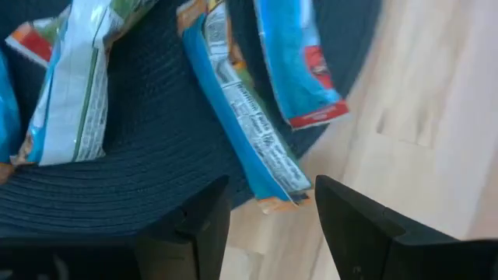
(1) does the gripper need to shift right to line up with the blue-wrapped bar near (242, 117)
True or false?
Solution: false
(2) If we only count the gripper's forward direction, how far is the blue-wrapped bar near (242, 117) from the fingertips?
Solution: 3.4 cm
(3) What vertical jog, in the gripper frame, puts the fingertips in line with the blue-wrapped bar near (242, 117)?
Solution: up by 2.1 cm
